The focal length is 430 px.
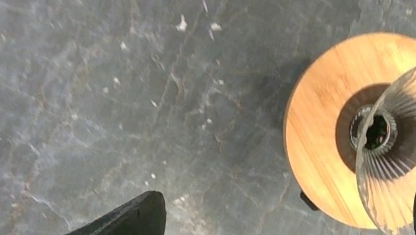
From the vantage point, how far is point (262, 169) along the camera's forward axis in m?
0.35

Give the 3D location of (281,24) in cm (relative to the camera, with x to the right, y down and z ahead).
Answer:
(5.9, -7.3, 34.2)

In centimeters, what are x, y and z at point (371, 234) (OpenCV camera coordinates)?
(13.9, 10.0, 34.6)

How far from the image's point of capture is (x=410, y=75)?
186 millimetres

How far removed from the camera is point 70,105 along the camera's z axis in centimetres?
34.7

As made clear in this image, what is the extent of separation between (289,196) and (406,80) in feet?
0.57

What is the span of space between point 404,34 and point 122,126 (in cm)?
23.7

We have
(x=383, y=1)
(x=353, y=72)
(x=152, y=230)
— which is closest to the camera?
(x=152, y=230)

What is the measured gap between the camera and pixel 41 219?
351 millimetres

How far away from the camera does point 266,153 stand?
0.35 metres

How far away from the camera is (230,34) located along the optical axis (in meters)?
0.34

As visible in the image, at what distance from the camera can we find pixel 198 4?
34.3 centimetres

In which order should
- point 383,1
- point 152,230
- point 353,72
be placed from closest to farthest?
point 152,230 < point 353,72 < point 383,1

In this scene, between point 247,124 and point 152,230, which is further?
point 247,124

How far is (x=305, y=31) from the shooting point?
0.34 metres

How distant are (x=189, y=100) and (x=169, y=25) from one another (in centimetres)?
5.8

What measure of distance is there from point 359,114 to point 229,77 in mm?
122

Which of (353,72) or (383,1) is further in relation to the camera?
(383,1)

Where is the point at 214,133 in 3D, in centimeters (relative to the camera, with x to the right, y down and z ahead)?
(0.6, 1.3, 34.6)

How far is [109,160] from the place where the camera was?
0.35m

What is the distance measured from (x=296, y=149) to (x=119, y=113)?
0.503 feet

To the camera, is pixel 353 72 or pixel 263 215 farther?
pixel 263 215

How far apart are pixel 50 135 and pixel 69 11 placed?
92 millimetres
